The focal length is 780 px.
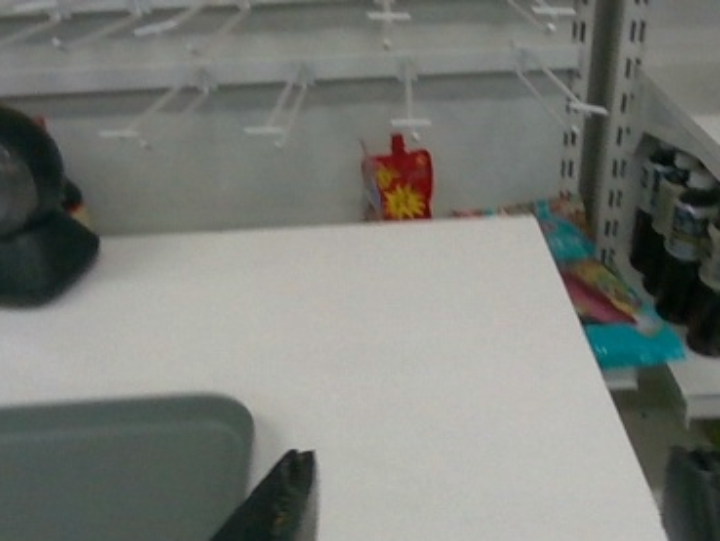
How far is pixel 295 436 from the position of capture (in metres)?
0.45

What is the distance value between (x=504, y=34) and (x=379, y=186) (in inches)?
10.33

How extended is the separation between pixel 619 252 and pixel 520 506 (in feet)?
2.85

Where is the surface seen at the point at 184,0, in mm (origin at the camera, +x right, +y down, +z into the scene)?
(-216, -334, 998)

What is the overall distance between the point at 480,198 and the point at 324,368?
717 mm

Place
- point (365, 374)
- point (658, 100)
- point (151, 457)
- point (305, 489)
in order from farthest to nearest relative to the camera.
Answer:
point (658, 100)
point (365, 374)
point (151, 457)
point (305, 489)

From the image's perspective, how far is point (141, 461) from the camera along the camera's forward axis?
1.405 feet

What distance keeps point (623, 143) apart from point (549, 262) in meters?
0.60

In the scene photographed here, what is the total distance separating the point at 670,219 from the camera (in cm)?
100.6

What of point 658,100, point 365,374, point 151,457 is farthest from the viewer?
point 658,100

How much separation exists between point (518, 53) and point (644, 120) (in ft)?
0.68

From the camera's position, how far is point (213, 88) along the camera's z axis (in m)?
1.06

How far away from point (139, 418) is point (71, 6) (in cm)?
72.4

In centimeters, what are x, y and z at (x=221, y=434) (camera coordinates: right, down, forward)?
(-7.6, 9.1, 43.9)

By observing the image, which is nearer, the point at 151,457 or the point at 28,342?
the point at 151,457

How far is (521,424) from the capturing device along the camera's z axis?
1.456 feet

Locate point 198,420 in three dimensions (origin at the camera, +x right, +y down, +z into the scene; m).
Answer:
(-0.091, 0.085, 0.447)

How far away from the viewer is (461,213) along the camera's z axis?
1167 millimetres

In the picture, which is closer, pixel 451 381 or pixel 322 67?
pixel 451 381

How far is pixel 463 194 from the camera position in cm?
116.1

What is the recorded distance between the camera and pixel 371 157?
1079 millimetres

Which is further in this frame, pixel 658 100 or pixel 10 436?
pixel 658 100

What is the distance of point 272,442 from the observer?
1.458 feet
